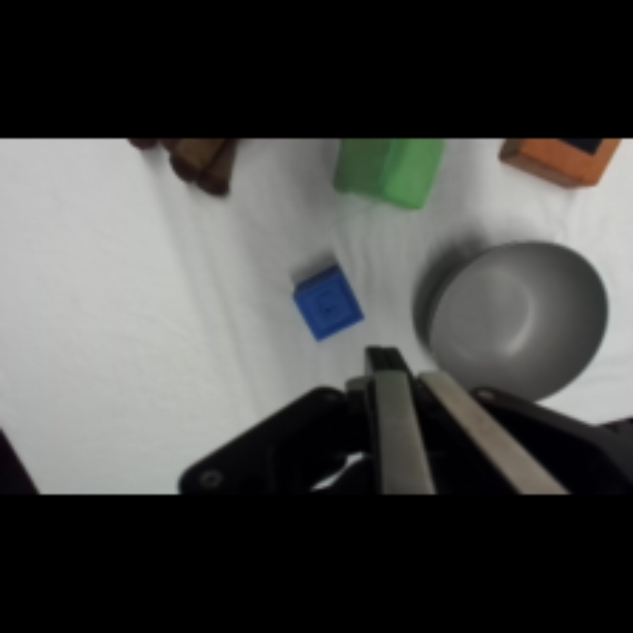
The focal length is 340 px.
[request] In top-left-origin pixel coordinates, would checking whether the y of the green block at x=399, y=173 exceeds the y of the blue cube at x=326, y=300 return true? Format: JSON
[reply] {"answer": "no"}
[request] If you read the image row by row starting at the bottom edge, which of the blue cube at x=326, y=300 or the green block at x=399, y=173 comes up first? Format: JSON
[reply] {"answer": "the blue cube"}
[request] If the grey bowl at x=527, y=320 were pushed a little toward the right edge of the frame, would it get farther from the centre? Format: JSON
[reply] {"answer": "yes"}
